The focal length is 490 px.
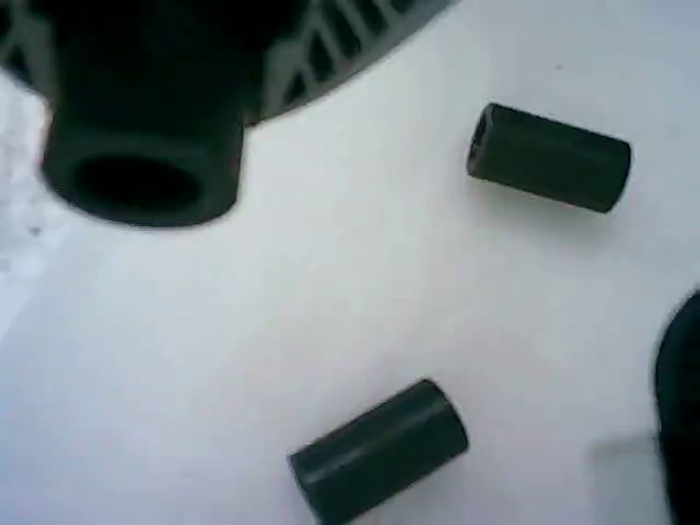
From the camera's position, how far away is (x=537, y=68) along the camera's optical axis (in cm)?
24.9

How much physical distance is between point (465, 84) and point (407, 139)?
0.129ft

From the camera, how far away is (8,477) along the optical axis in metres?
0.27

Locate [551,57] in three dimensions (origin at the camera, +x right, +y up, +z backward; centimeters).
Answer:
(9.5, 10.3, -24.8)

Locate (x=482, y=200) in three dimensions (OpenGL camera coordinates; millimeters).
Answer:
(63, 33, -257)

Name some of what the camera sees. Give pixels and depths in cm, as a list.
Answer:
- loose sleeve (547, 156): 21.8 cm

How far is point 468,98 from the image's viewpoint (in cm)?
25.0

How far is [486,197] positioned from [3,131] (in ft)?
0.80

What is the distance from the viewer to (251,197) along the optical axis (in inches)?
9.96

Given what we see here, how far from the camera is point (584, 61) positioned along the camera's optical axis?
0.25 meters

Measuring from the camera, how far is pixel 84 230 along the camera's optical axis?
0.25m

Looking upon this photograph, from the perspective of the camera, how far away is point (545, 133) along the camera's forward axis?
0.21 metres

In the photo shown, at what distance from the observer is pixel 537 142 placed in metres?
0.21
